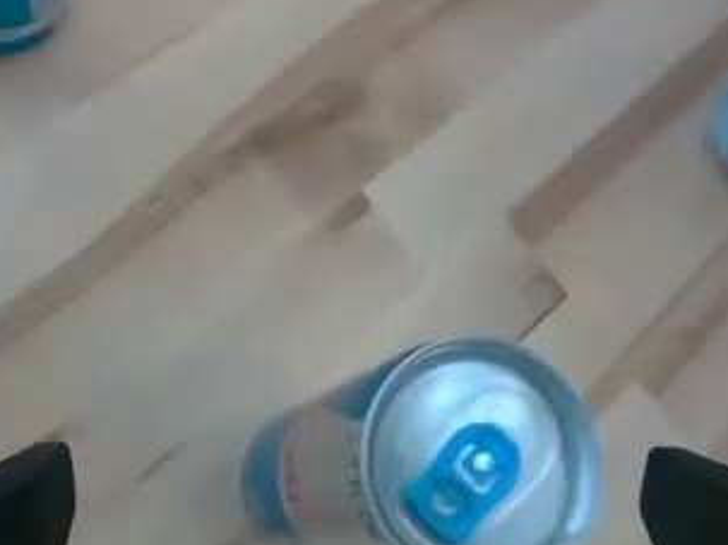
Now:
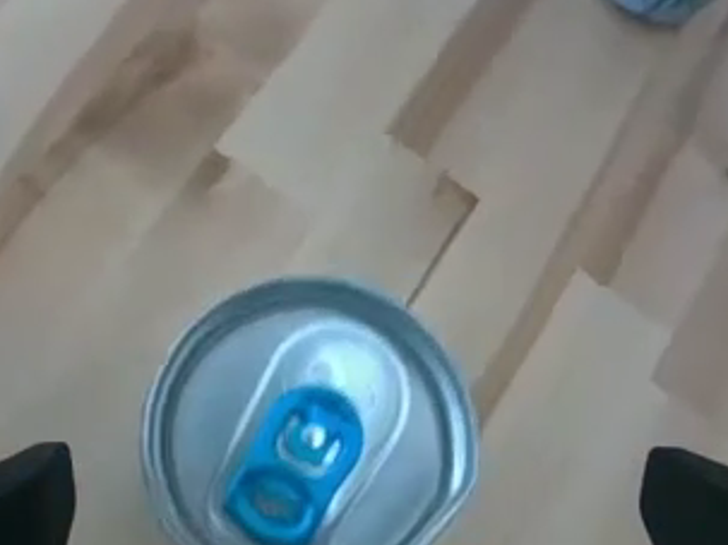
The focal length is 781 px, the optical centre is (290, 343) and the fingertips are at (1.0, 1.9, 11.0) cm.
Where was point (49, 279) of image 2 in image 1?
[194, 265]
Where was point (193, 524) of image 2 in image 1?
[376, 505]
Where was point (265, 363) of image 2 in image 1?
[458, 398]
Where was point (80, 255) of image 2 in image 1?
[225, 252]
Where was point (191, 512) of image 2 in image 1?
[378, 493]
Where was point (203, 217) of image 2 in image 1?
[335, 248]
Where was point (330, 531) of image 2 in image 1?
[479, 535]
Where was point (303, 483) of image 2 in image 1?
[469, 495]
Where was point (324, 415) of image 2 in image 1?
[494, 448]
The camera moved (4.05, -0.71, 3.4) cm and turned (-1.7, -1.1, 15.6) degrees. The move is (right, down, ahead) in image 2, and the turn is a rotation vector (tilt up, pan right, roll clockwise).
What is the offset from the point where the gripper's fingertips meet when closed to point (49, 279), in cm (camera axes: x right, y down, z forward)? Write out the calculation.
Same point in image 1: (194, 265)
Lens distortion: small
Corrected for the turn = (194, 265) rotated by (1.7, 1.1, -15.6) degrees = (188, 269)
Disparity in x = 188 − 49 = 139 px
Pixels from centre = 188 − 290 = -102 px
Depth = (focal length × move right − pixels from centre × move ahead) ÷ disparity = (781 × 4.05 − (-102) × 3.4) ÷ 139 = (3163.05 − (-346.8)) ÷ 139 = 3509.85 ÷ 139 = 25.3 cm
Right of the camera = (x − centre x) × depth ÷ focal length = (49 − 290) × 25.3 ÷ 781 = -7.8 cm
Down from the camera = (y − centre y) × depth ÷ focal length = (279 − 343) × 25.3 ÷ 781 = -2.1 cm
Offset = (right, down, depth) − fingertips = (-7.8, -2.1, 25.3) − (1.0, 1.9, 11.0) = (-8.8, -4.0, 14.3) cm
Is that point where the fingertips would close? no
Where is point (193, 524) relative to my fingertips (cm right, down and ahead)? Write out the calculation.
Same point in image 1: (376, 505)
Lens distortion: small
Corrected for the turn = (376, 505) rotated by (1.7, 1.1, -15.6) degrees = (428, 451)
Disparity in x = 428 − 193 = 235 px
Pixels from centre = 428 − 290 = 138 px
Depth = (focal length × move right − pixels from centre × move ahead) ÷ disparity = (781 × 4.05 − 138 × 3.4) ÷ 235 = (3163.05 − 469.2) ÷ 235 = 2693.85 ÷ 235 = 11.5 cm
Right of the camera = (x − centre x) × depth ÷ focal length = (193 − 290) × 11.5 ÷ 781 = -1.4 cm
Down from the camera = (y − centre y) × depth ÷ focal length = (524 − 343) × 11.5 ÷ 781 = 2.7 cm
Offset = (right, down, depth) − fingertips = (-1.4, 2.7, 11.5) − (1.0, 1.9, 11.0) = (-2.4, 0.8, 0.5) cm
Is that point where the fingertips would close? maybe
